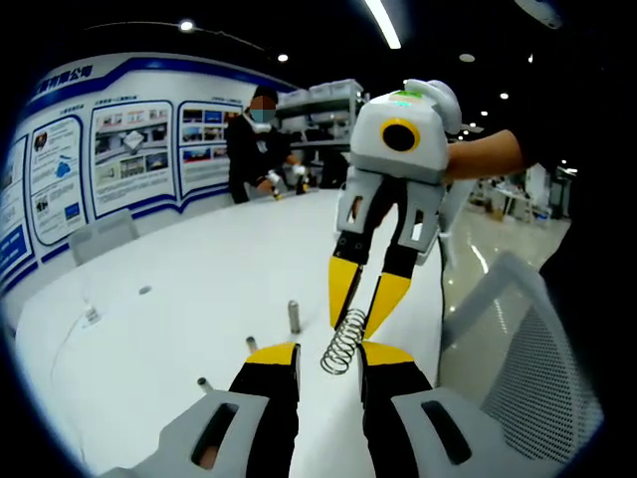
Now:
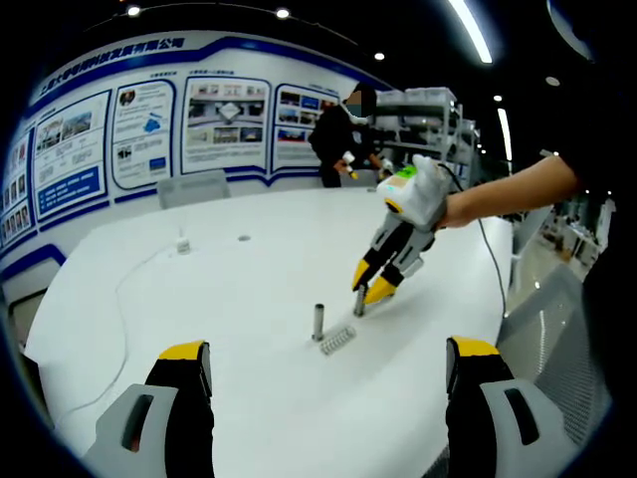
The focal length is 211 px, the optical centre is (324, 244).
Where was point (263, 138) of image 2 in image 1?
[169, 163]
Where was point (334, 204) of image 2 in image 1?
[239, 224]
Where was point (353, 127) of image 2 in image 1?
[257, 137]
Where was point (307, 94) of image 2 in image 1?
[209, 108]
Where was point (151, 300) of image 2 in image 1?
[79, 384]
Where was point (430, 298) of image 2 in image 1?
hidden
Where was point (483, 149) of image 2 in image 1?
hidden
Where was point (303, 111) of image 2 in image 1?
[206, 126]
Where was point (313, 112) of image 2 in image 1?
[216, 126]
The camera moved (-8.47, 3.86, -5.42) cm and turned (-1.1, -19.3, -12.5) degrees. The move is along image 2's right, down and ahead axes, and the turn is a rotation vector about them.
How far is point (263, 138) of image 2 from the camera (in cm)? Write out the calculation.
In image 1: (169, 163)
Lens distortion: too large to triangulate
Depth by eye ≈ 204.1 cm
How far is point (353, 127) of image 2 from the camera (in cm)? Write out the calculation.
In image 1: (257, 137)
Lens distortion: too large to triangulate
Depth by eye ≈ 147.7 cm
